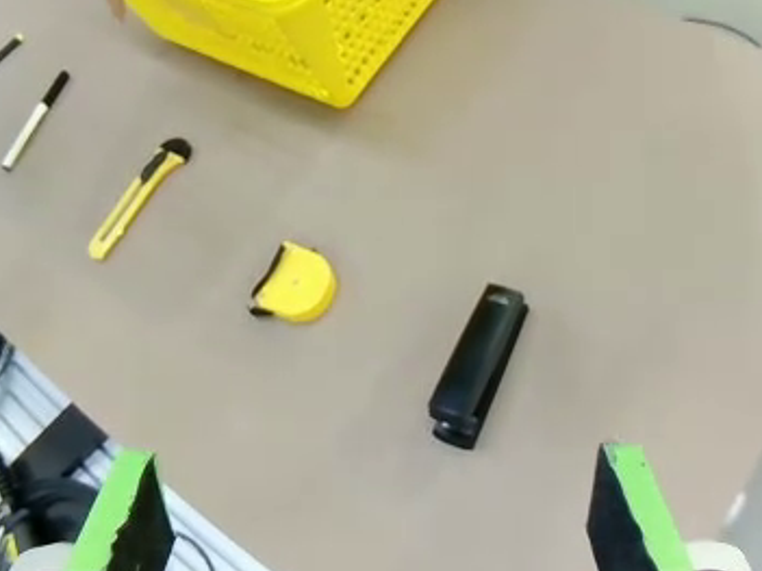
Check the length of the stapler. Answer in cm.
11.9 cm
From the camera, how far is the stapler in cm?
53.6 cm
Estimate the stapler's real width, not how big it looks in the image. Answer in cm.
3.8 cm
